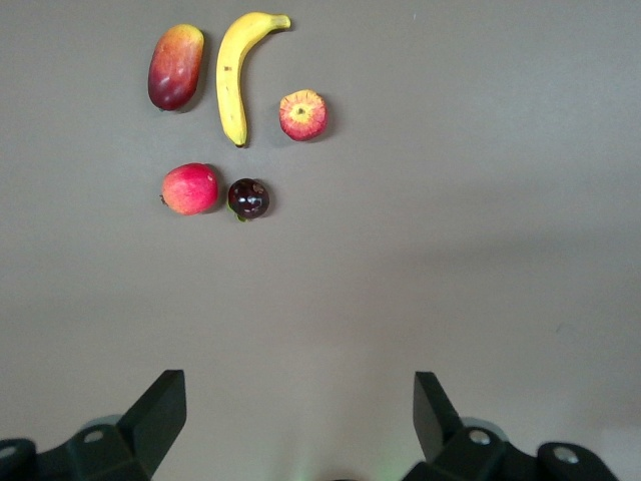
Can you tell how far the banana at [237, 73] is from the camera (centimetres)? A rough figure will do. Approx. 55 cm.
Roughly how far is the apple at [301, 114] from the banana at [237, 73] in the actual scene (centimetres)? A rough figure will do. Approx. 12 cm.
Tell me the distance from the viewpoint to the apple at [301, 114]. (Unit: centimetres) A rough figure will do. Approx. 52 cm.
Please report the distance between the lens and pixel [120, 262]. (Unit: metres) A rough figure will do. Approx. 0.65 m.
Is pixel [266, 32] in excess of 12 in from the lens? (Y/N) Y.
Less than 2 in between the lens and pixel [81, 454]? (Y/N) N.
